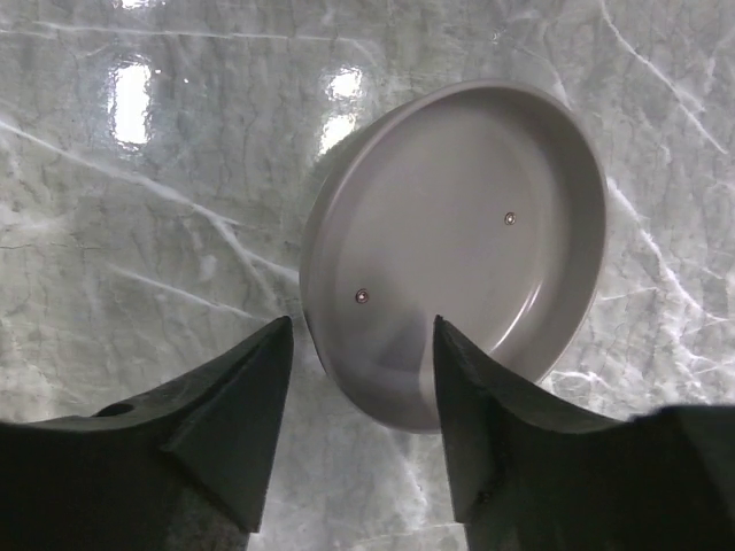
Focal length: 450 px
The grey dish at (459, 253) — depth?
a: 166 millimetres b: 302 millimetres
a
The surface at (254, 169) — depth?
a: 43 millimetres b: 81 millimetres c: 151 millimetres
c
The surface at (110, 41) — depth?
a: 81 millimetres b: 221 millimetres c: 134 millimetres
c
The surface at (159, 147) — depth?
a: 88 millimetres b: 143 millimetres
b
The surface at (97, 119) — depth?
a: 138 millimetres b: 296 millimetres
a
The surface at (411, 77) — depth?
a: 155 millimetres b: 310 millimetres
a
